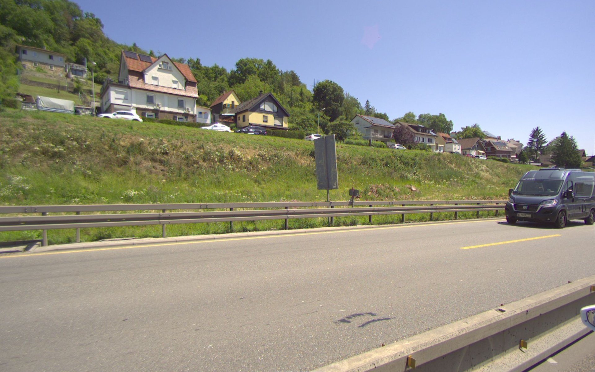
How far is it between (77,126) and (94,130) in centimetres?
188

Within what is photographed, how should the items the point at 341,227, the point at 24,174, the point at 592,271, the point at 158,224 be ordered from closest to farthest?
the point at 592,271 < the point at 158,224 < the point at 341,227 < the point at 24,174

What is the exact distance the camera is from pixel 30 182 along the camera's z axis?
1613 cm

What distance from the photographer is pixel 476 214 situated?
16.7 meters

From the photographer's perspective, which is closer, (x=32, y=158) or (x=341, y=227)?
(x=341, y=227)

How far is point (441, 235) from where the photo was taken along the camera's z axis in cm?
974

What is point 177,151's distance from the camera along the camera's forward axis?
1021 inches

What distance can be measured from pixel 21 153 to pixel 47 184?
358cm

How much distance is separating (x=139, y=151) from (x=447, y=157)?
46.1 m

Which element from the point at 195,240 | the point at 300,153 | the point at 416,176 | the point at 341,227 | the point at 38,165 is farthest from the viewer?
the point at 416,176

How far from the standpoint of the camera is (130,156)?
22345mm

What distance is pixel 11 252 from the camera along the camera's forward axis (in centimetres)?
679

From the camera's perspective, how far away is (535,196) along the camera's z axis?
13.7 metres

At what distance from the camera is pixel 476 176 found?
48.6 m

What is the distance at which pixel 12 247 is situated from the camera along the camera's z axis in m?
7.07

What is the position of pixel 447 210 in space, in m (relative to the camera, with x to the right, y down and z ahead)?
(7.60, 1.11, 15.67)

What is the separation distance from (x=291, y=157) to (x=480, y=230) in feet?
77.8

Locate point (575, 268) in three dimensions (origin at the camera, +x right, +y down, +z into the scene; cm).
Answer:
(536, 150, 594)

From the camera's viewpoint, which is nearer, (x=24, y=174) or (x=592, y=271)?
(x=592, y=271)

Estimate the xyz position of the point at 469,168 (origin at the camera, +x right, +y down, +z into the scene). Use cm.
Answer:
(2819, -311, 5082)

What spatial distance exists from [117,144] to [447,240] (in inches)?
903

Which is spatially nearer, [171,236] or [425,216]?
[171,236]

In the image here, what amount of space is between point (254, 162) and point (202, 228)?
20.5 meters
